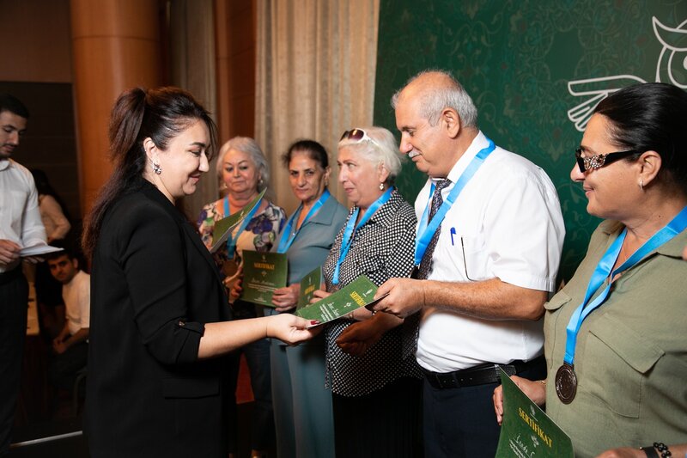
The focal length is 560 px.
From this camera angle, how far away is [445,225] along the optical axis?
1763mm

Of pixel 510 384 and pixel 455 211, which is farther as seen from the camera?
pixel 455 211

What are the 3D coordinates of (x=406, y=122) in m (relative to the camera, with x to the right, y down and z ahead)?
(0.21, -0.35, 1.83)

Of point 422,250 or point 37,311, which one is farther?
point 37,311

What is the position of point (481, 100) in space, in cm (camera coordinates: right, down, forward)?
(65, -61, 263)

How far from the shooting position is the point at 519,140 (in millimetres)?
2377

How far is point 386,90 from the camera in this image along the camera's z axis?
350 cm

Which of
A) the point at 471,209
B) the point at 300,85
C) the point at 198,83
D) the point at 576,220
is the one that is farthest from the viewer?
the point at 198,83

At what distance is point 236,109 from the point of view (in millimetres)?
7105

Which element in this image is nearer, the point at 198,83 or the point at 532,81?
the point at 532,81

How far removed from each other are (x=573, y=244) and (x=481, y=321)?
2.10 feet

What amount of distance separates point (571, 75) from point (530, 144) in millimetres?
326

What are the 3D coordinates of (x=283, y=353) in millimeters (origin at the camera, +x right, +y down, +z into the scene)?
(-303, 633, 2848)

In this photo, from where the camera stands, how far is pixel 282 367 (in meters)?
2.86

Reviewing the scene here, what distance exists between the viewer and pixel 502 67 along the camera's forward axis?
2.49 metres

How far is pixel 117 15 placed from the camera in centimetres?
581

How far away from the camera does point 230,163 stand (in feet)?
10.9

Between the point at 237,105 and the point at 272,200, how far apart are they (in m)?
3.91

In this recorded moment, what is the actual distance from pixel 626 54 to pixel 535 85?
0.44m

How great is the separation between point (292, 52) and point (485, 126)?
265 cm

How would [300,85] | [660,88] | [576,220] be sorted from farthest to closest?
[300,85] > [576,220] > [660,88]

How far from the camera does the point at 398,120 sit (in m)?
1.88

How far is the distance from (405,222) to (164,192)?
3.21 feet
